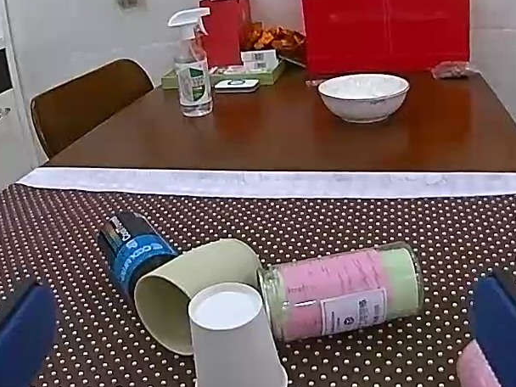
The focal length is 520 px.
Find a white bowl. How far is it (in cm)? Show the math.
Pixel: (361, 98)
Edge pixels: (322, 98), (405, 98)
Size in pixels = 405 - 322 = 83 px
True size ≈ 14.9 cm
Distance = focal length * true size / size in pixels = 520 * 14.9 / 83 = 93.3 cm
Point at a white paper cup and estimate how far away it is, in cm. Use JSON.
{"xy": [239, 373], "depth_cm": 34.2}
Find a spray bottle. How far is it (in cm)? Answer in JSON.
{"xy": [192, 63], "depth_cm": 104.5}
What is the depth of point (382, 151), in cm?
80.3
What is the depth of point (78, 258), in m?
0.583
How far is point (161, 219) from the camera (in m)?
0.663
